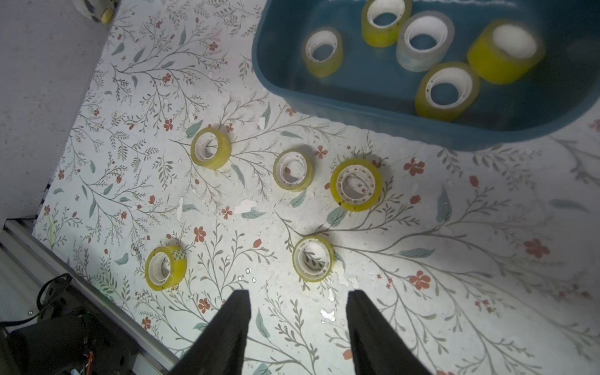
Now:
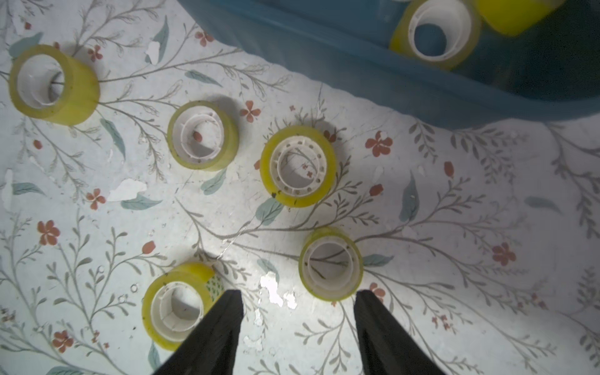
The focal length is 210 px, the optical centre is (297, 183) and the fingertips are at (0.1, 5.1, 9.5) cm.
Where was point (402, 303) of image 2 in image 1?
[446, 288]
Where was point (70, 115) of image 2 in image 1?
[217, 163]
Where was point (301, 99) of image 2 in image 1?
[354, 141]
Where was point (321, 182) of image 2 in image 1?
[372, 194]
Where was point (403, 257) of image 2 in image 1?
[443, 250]
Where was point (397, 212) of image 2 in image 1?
[434, 215]
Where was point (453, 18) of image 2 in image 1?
[458, 79]
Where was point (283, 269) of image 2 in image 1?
[348, 259]
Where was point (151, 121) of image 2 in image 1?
[260, 163]
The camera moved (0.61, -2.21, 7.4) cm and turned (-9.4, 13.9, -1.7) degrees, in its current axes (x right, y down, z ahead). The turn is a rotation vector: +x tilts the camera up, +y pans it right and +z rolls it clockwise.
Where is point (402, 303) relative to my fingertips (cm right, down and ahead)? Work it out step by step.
Same point in image 1: (446, 288)
Lens distortion: small
With the camera's turn undone = (446, 288) rotated by (9.4, -13.9, 1.7) degrees = (371, 241)
Disparity in y = 241 − 303 = -62 px
Pixels from centre = 241 − 183 = 58 px
Depth = (focal length × move down − pixels from centre × move ahead) / disparity = (210 × (-2.21) − 58 × 7.4) / (-62) = (-464.1 − 429.2) / (-62) = -893.3 / (-62) = 14.4 cm
Right of the camera ≈ 7.2 cm
Down from the camera ≈ 7.7 cm
Offset = (right, down, depth) − fingertips = (7.2, 7.7, 14.4) − (0.1, 5.1, 9.5) = (7.1, 2.6, 4.9) cm
Between the fingers? no
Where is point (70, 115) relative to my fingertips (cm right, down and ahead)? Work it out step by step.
Same point in image 1: (217, 163)
Lens distortion: small
With the camera's turn undone = (217, 163) rotated by (9.4, -13.9, 1.7) degrees = (148, 118)
Disparity in x = 148 − 70 = 78 px
Pixels from centre = 148 − 297 = -149 px
Depth = (focal length × move right − pixels from centre × move ahead) / disparity = (210 × 0.61 − (-149) × 7.4) / 78 = (128.1 − (-1102.6)) / 78 = 1230.7 / 78 = 15.8 cm
Right of the camera ≈ -17.1 cm
Down from the camera ≈ -4.8 cm
Offset = (right, down, depth) − fingertips = (-17.1, -4.8, 15.8) − (0.1, 5.1, 9.5) = (-17.2, -9.9, 6.3) cm
Between the fingers? no
